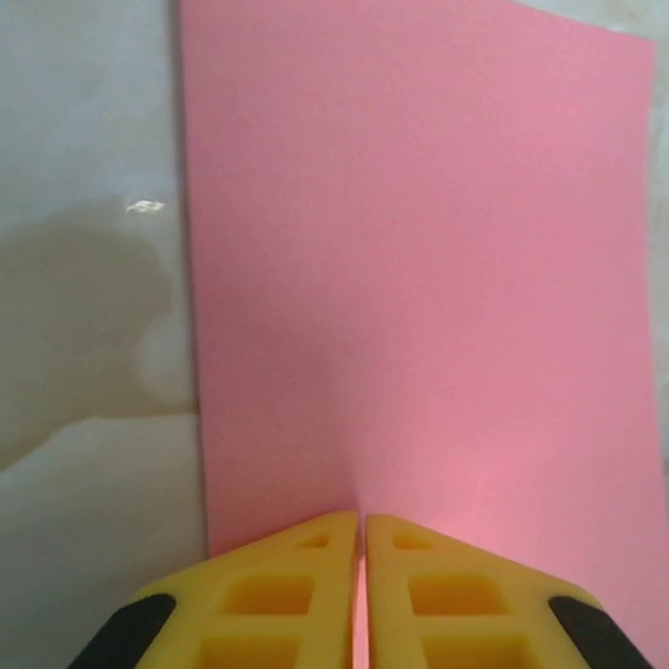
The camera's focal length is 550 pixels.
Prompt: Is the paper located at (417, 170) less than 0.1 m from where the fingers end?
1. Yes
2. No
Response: 1

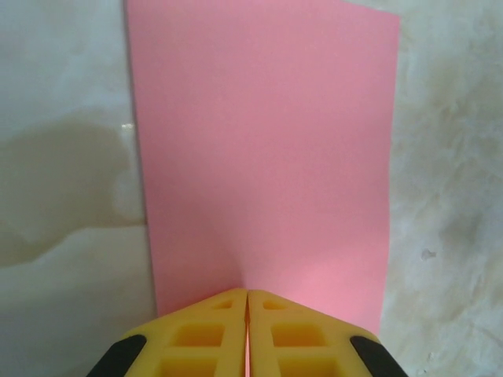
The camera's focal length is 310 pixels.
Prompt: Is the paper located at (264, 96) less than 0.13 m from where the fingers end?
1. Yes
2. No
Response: 1

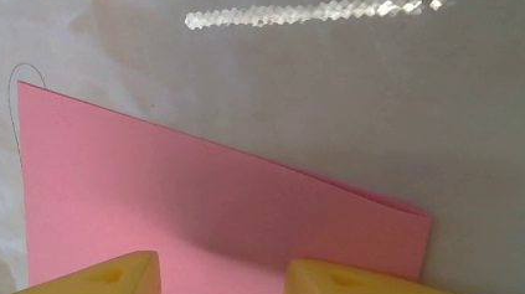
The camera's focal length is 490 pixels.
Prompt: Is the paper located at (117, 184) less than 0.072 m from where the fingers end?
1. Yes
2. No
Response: 1

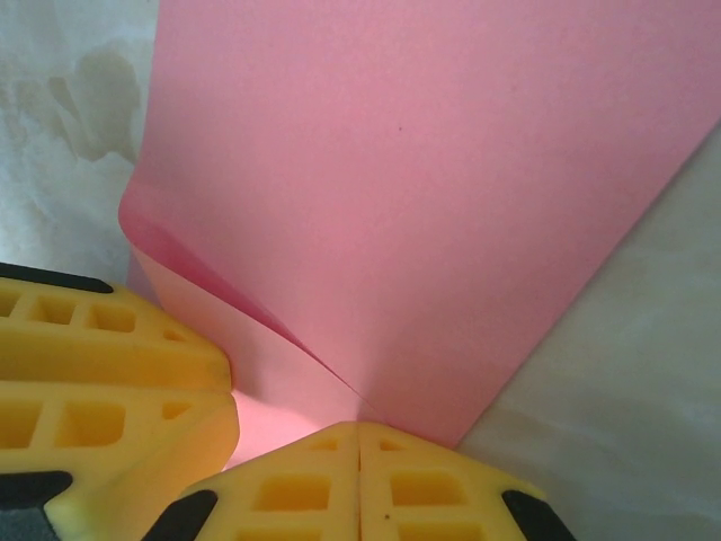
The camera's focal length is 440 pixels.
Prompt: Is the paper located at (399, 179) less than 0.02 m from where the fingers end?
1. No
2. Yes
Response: 1

